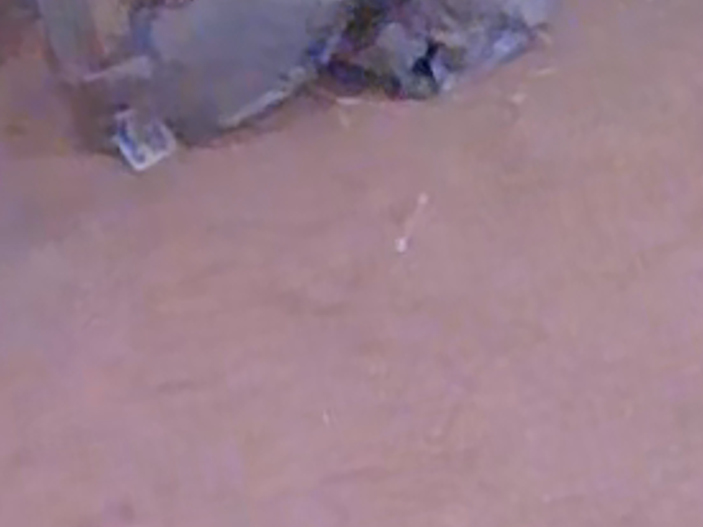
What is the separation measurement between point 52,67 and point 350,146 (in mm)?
289

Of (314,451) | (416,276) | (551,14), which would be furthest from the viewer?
(551,14)

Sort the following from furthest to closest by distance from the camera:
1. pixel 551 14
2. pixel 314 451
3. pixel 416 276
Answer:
pixel 551 14
pixel 416 276
pixel 314 451

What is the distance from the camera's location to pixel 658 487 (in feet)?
3.633

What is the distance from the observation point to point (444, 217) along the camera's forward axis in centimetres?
127.2

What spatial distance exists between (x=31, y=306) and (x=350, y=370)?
0.270m

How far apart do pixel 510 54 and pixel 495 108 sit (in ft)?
0.190

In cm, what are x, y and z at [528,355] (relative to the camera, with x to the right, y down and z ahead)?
(14.7, 7.6, 118.8)

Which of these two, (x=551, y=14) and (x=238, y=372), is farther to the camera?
(x=551, y=14)

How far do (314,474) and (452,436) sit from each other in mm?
114

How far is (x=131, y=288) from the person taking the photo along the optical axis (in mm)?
1198

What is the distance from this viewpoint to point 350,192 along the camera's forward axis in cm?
128.0

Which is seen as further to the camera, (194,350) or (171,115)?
(171,115)

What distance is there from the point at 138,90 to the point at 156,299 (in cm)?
21.8

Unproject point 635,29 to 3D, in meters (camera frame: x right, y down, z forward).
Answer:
(0.277, -0.229, 1.400)

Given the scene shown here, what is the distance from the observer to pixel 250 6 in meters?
1.298

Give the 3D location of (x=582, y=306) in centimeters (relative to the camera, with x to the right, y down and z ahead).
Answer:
(19.6, 3.7, 122.3)

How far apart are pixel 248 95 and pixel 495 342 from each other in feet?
1.091

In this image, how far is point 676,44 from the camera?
4.617 feet

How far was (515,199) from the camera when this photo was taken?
4.242ft

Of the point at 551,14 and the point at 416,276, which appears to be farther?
the point at 551,14

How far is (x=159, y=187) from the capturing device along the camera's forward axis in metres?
1.266

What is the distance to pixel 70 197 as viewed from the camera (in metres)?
1.253
